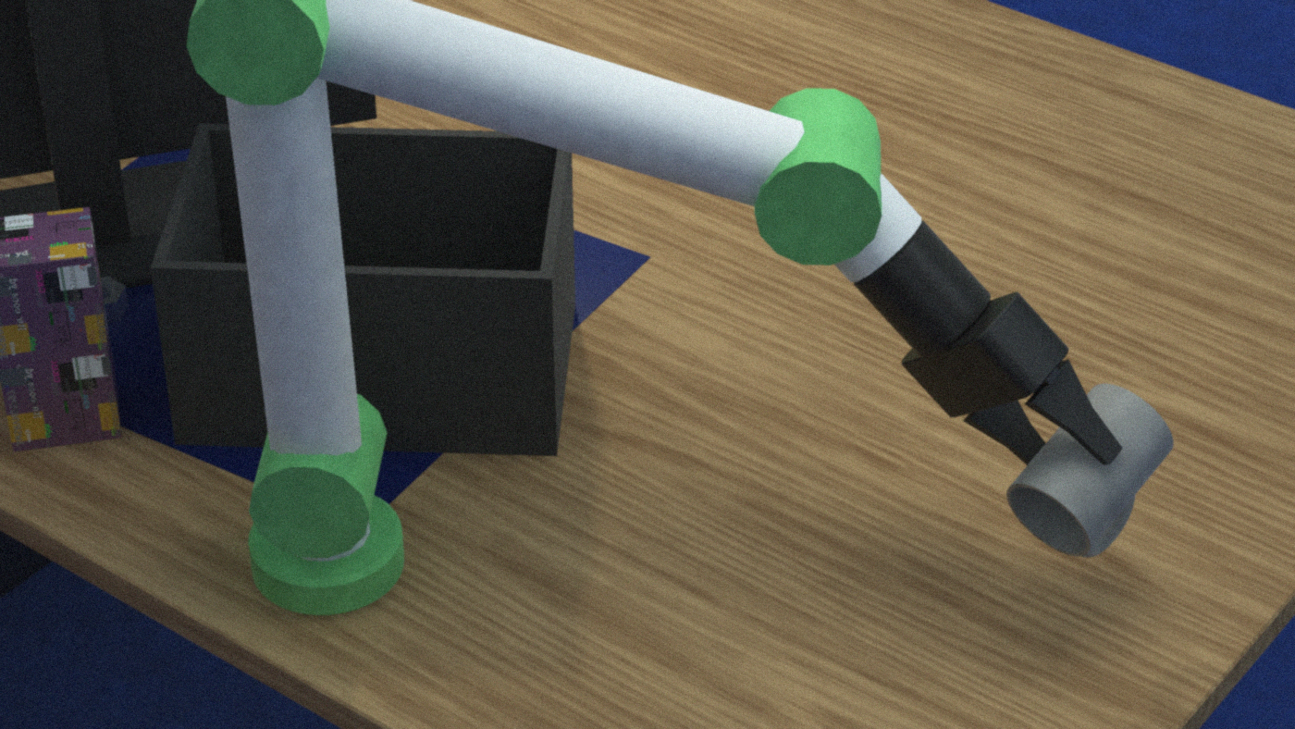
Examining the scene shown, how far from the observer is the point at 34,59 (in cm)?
225.1

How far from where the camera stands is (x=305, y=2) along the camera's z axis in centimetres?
169.9

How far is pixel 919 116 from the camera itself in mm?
2526

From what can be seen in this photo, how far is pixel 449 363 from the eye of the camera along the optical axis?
6.838ft

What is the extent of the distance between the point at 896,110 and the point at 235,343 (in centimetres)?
73.9

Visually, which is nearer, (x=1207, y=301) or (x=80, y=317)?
(x=80, y=317)

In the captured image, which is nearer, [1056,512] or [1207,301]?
[1056,512]

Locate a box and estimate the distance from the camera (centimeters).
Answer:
(55, 333), 208.1 centimeters

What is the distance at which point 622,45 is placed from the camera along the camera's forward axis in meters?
2.627

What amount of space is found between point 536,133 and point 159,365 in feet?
1.837

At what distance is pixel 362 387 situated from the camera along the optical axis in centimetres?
210.3

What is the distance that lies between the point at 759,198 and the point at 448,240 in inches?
18.40

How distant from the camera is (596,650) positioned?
6.436 feet

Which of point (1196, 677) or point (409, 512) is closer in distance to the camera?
point (1196, 677)

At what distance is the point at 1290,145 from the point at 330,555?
1020mm

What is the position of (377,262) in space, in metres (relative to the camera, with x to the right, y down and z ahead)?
(-0.223, -0.084, 2.265)

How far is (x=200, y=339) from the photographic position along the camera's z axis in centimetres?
208.3

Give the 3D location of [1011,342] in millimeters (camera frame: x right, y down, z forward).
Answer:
(246, -15, 1855)
